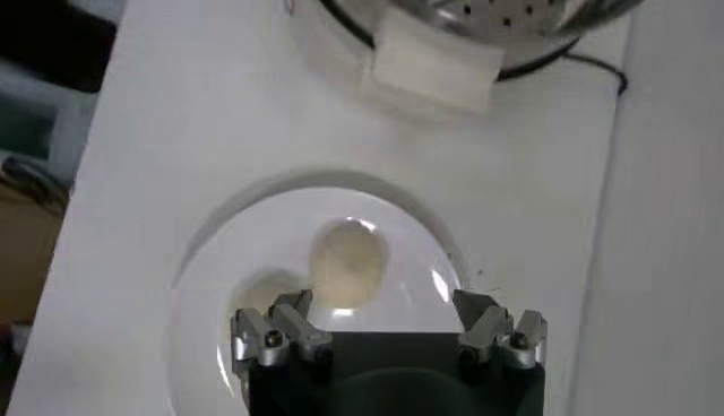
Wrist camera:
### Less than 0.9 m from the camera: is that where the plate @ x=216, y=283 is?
Yes

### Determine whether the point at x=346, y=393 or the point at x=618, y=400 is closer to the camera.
point at x=346, y=393

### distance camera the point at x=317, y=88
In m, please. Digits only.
0.404

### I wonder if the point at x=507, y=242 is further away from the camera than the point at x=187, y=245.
Yes

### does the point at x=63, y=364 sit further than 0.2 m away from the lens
Yes

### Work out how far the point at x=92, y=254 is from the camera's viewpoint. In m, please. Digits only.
0.356

